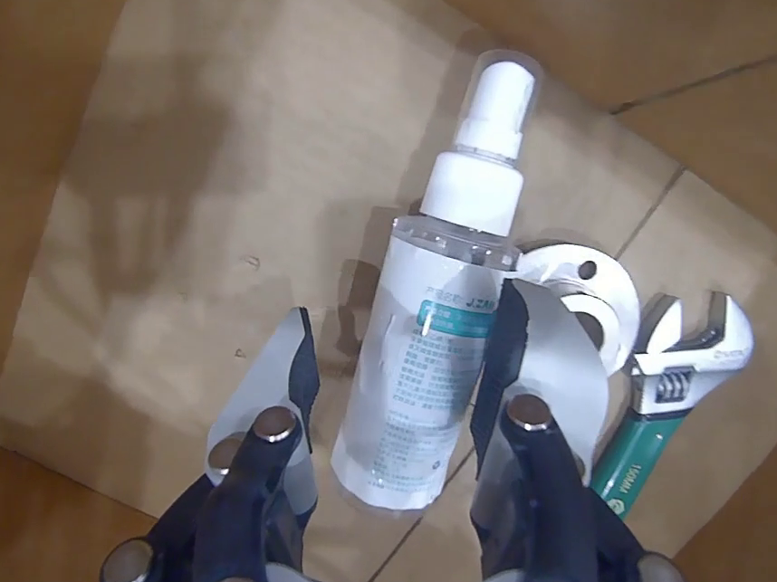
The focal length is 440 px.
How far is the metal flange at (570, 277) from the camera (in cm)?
15.3
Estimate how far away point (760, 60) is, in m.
0.076
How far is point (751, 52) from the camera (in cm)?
7.6
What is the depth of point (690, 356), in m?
0.149
